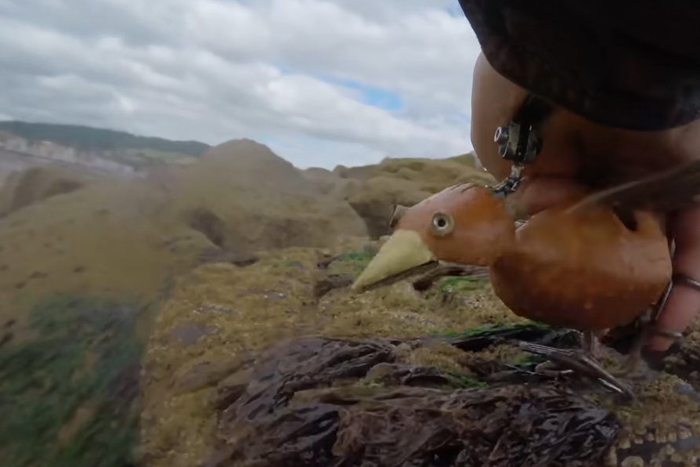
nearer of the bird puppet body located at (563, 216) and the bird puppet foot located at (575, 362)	The bird puppet body
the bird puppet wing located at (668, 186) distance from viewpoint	0.273 meters
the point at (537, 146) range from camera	0.286 meters
